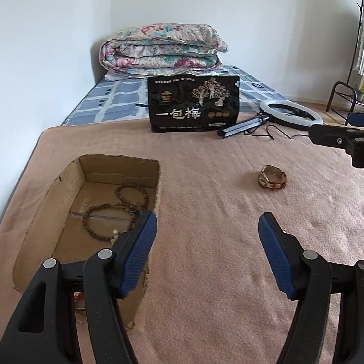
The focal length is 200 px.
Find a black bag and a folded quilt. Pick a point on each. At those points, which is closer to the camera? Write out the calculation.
Black bag: pixel (194, 104), depth ≈ 49.3 cm
Folded quilt: pixel (161, 49), depth ≈ 97.6 cm
Depths: 49.3 < 97.6
Answer: black bag
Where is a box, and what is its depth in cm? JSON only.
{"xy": [43, 215], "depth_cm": 21.3}
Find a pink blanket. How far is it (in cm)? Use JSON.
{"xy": [222, 267], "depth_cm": 24.6}
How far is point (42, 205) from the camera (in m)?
0.216
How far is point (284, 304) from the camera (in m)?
0.200
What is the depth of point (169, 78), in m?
0.448
